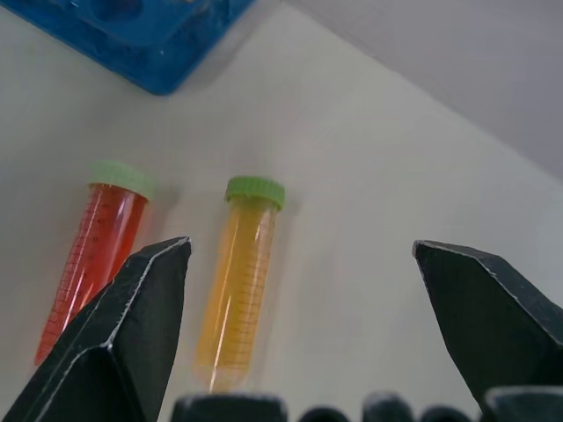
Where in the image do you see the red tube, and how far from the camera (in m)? <92, 245>, 0.175 m
